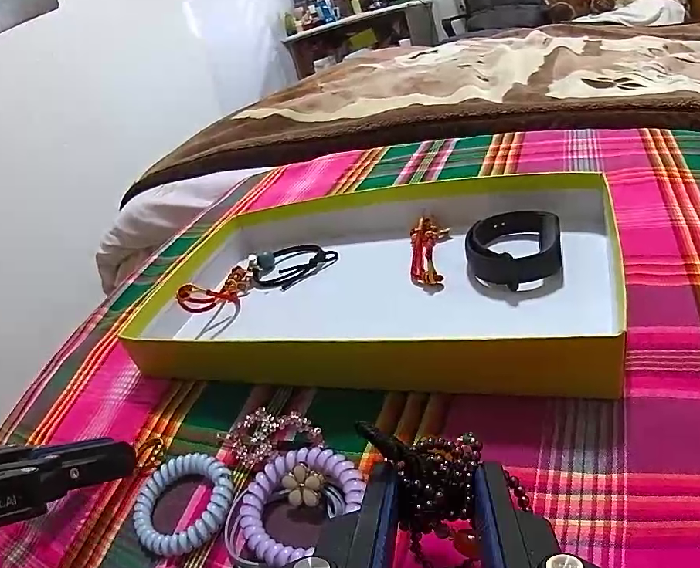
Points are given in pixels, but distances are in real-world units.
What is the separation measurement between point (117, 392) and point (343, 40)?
266.0cm

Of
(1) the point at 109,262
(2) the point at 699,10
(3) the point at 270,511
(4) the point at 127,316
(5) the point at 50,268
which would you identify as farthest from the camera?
(2) the point at 699,10

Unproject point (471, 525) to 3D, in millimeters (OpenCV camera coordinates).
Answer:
(31, 63, 110)

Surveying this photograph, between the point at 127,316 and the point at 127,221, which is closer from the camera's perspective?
the point at 127,316

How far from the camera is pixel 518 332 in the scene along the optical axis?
0.208 metres

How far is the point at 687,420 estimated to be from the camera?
0.457 ft

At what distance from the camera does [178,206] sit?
77.2 cm

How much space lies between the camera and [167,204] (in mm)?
788

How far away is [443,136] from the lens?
1.957 feet

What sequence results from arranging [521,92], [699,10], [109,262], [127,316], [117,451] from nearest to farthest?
[117,451] < [127,316] < [521,92] < [109,262] < [699,10]

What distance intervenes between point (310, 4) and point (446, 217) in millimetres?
2690

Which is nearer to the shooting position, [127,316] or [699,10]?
[127,316]

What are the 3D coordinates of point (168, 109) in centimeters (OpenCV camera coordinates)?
(-76.4, -72.9, 177.5)

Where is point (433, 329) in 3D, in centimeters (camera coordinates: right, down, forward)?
(4.0, 2.2, 22.9)

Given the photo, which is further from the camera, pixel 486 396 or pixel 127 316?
pixel 127 316

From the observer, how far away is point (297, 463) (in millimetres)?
171

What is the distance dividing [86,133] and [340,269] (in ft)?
5.157

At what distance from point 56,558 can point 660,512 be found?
0.277 metres

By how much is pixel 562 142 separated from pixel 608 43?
1192mm

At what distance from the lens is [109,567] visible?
172 millimetres

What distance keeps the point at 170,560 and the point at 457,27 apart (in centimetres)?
267.4

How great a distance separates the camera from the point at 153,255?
1.545 ft

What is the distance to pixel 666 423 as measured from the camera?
14.2cm
